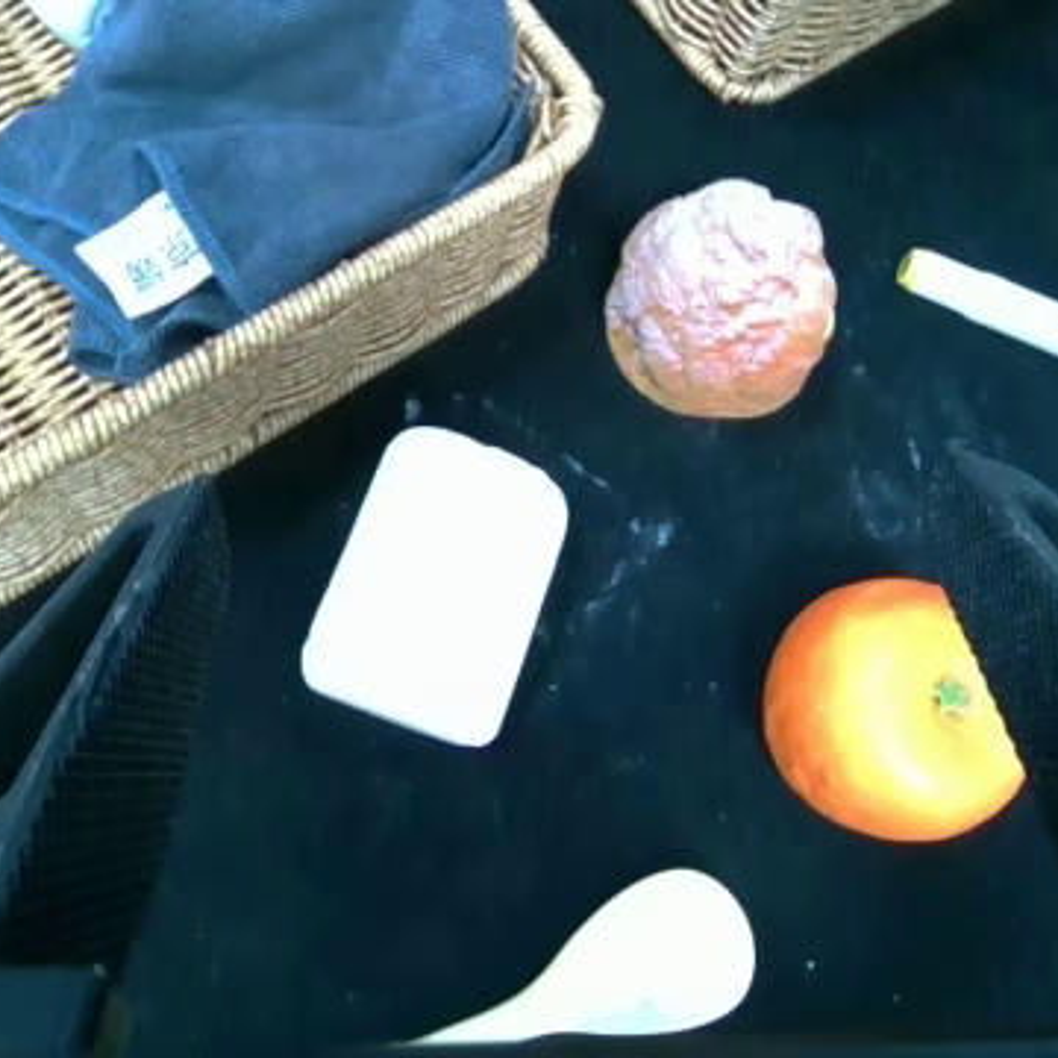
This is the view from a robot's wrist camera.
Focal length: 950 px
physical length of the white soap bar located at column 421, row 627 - 8 cm
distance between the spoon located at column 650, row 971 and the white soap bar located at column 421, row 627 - 11 cm
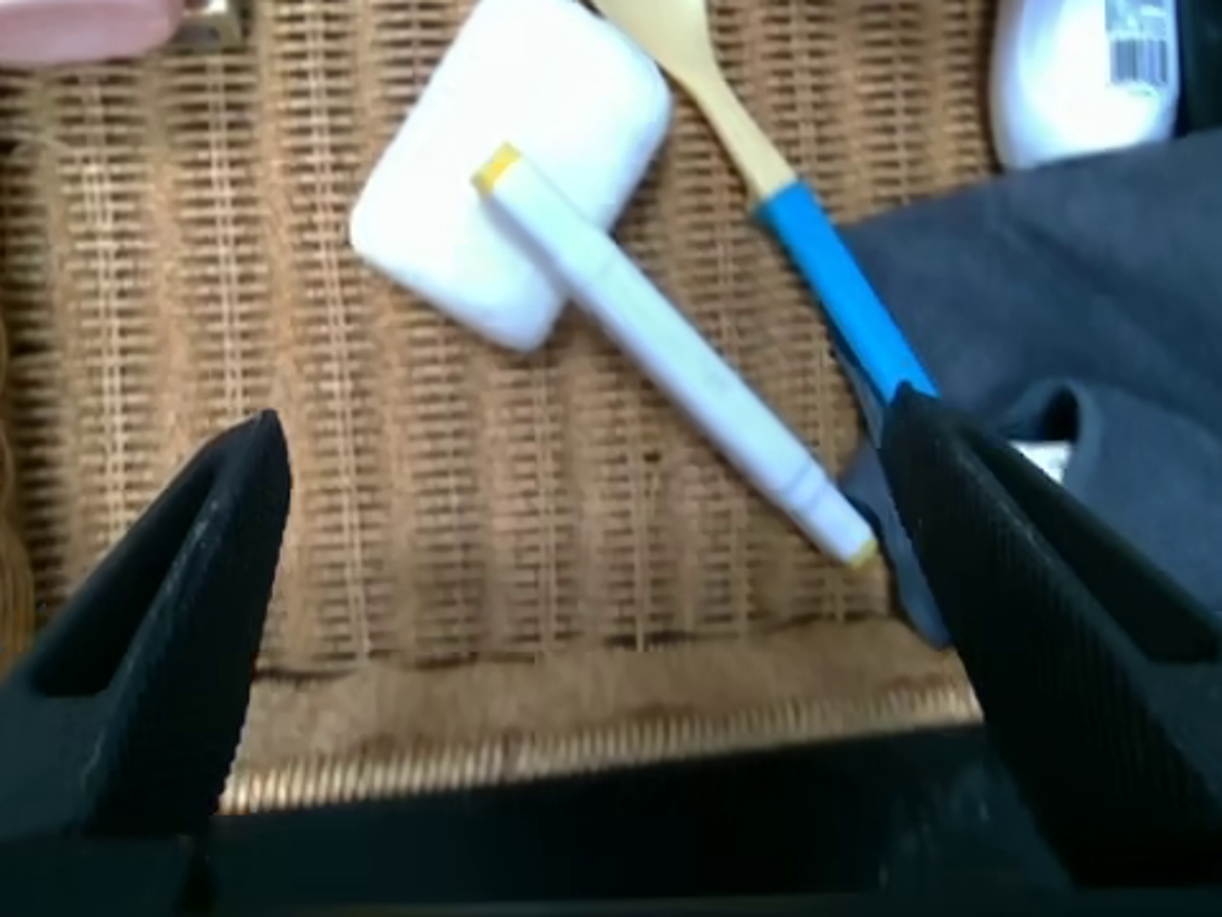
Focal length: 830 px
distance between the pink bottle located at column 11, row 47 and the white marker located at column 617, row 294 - 15 cm
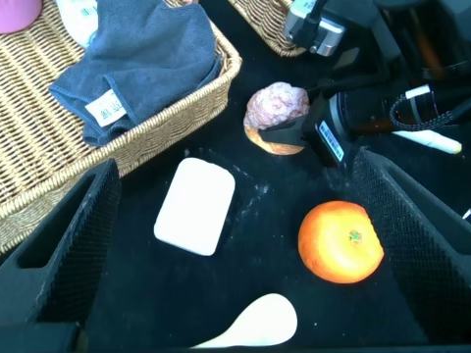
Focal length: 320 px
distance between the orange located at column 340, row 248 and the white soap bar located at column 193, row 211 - 13 cm
